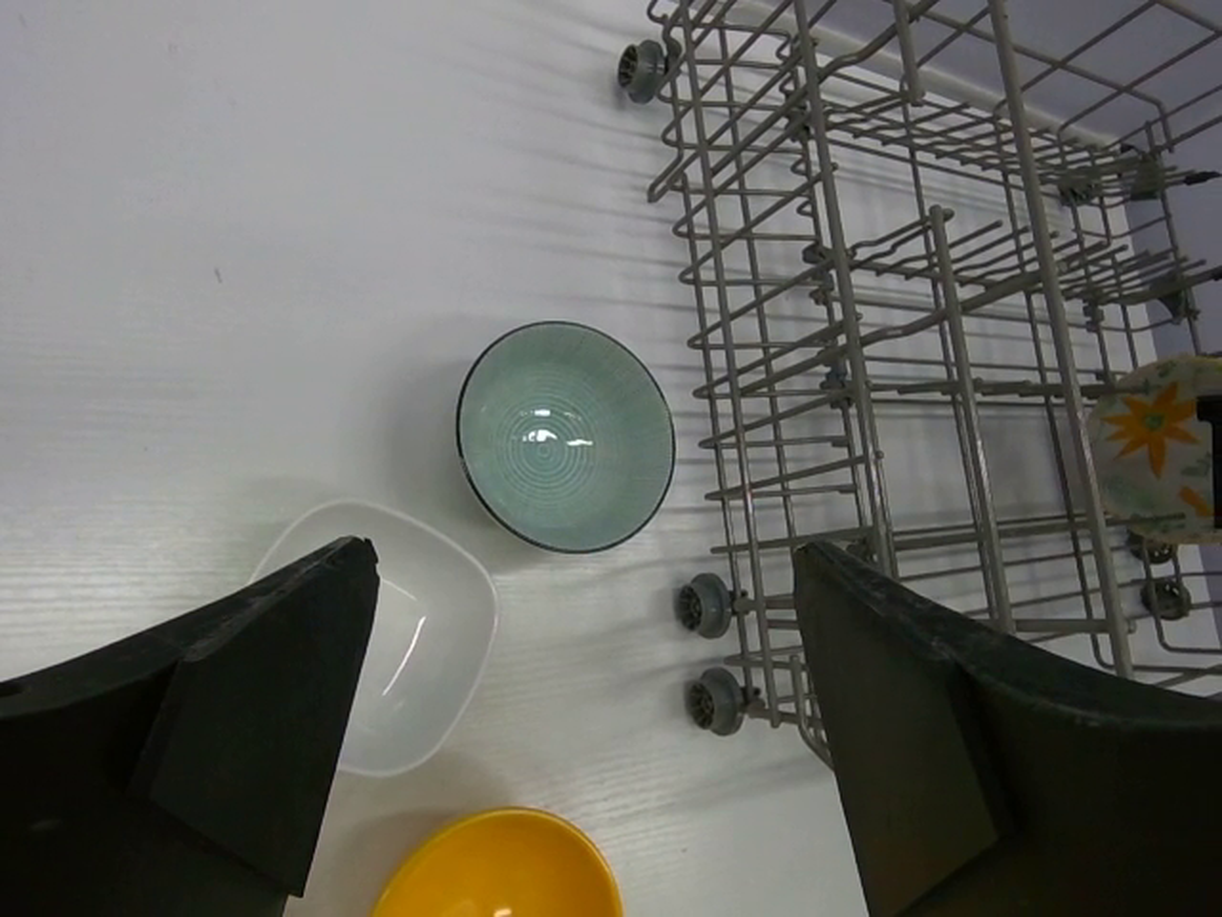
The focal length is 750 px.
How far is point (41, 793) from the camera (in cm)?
6.3
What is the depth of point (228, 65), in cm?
37.1
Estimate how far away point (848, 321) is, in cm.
30.6
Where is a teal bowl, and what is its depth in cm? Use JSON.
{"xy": [566, 430], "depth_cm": 38.5}
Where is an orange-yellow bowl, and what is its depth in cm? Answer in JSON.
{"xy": [503, 860], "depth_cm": 32.4}
